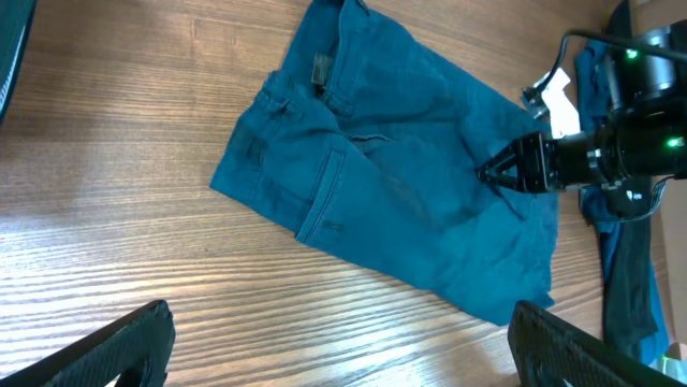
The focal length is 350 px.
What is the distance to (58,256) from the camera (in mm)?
259

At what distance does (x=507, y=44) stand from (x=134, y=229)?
567mm

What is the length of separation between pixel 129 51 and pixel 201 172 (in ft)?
0.384

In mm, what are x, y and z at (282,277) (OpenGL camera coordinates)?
(-60, -82, -342)

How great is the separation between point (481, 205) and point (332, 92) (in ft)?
0.792

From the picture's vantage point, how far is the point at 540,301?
1.701 ft

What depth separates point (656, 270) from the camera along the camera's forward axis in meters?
0.742

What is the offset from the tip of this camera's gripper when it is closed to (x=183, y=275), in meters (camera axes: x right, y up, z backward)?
(-0.138, -0.036, -0.205)

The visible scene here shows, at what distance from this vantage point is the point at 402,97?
0.412 meters

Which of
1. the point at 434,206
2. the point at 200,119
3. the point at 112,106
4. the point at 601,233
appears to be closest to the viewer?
the point at 112,106

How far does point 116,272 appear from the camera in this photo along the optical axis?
0.907ft

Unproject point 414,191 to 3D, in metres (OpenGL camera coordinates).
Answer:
(0.079, 0.003, -0.390)

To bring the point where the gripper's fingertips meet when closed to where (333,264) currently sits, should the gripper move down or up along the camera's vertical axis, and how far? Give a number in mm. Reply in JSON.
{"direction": "down", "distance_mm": 41}

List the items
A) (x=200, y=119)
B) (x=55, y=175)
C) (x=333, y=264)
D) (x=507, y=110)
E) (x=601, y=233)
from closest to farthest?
(x=55, y=175) < (x=200, y=119) < (x=333, y=264) < (x=507, y=110) < (x=601, y=233)

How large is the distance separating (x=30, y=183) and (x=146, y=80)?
0.385ft

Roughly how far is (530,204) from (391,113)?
268 millimetres

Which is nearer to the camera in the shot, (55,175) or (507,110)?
(55,175)

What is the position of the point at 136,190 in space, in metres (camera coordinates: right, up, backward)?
(-0.172, 0.003, -0.288)

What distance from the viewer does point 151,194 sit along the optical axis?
29.3cm

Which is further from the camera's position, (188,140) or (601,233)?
(601,233)

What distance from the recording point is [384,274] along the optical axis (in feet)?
1.311

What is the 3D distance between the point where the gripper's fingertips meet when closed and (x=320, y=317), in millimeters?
279

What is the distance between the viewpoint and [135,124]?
0.291 metres

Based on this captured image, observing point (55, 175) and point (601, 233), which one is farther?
point (601, 233)

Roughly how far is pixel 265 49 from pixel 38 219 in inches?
9.50

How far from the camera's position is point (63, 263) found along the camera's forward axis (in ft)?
0.856

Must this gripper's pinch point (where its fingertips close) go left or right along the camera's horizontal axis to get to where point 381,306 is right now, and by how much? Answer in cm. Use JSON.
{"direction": "right", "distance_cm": 4.4}
